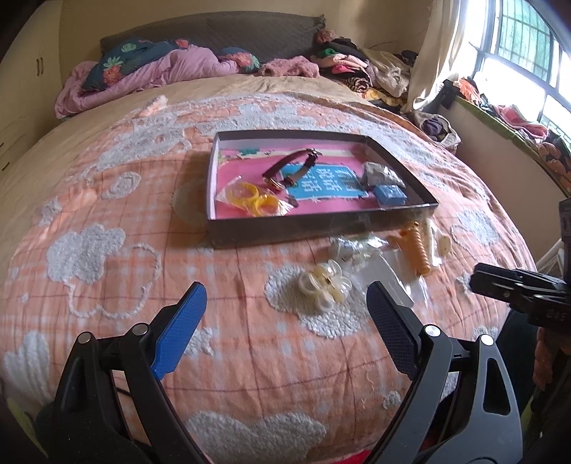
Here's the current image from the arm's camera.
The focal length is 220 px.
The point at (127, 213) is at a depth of nine inches.
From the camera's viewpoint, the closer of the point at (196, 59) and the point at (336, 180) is the point at (336, 180).
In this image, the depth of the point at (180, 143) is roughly fifteen inches.
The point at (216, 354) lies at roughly six inches from the camera.
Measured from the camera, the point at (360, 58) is fifty-three inches away.
